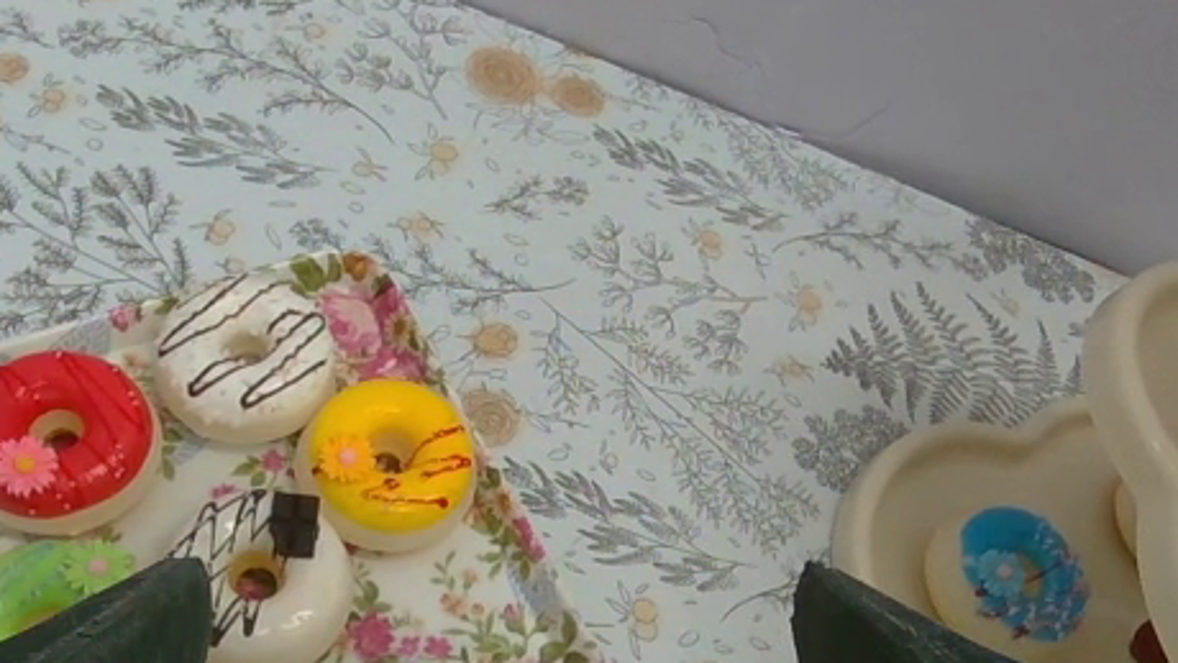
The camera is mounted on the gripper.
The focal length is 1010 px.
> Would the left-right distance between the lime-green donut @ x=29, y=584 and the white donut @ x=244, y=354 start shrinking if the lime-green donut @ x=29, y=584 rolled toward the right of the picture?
Yes.
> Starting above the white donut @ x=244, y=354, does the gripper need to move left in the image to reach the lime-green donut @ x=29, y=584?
Yes.
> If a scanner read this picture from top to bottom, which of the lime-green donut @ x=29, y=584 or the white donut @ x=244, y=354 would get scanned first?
The white donut.
